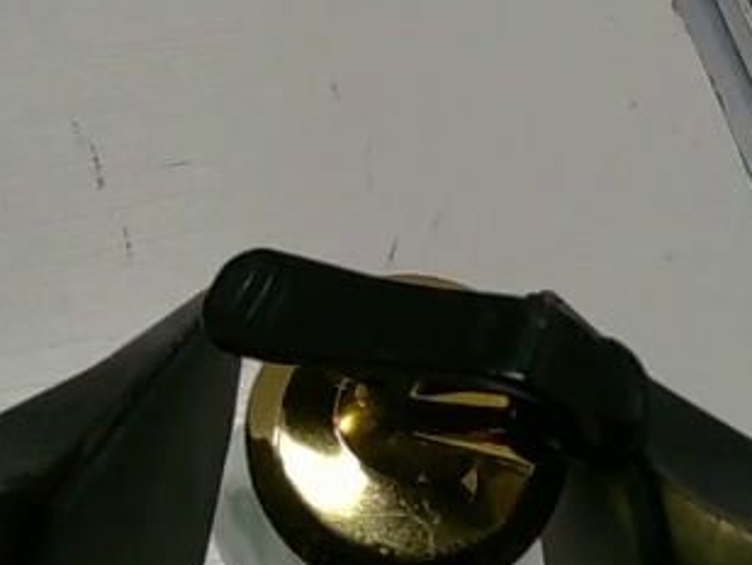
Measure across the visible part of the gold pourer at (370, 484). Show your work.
Actual size ~ 3.4 cm
Edge pixels: (249, 469), (554, 507)
Apparent size = sqrt((554 - 249)**2 + (507 - 469)**2) = 307 px
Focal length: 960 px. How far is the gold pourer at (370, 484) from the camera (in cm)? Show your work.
Distance = focal length * actual size / apparent size = 960 * 3.4 / 307 = 10.6 cm
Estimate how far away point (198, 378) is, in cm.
12.0
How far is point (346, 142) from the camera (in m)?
0.411
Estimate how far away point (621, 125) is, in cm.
42.8
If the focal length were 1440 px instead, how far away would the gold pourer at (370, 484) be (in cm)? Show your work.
Distance = focal length * actual size / apparent size = 1440 * 3.4 / 307 = 15.9 cm
